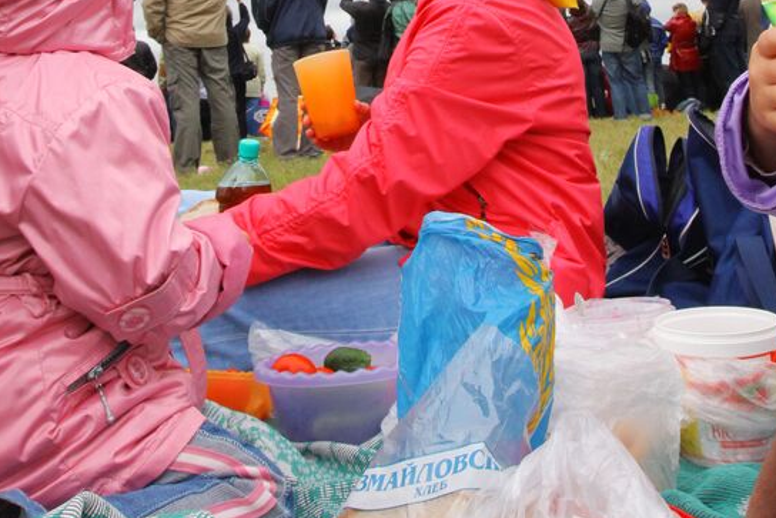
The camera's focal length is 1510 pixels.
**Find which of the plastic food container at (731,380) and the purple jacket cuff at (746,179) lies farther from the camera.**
plastic food container

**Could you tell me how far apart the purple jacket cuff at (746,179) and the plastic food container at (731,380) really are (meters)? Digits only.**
0.41

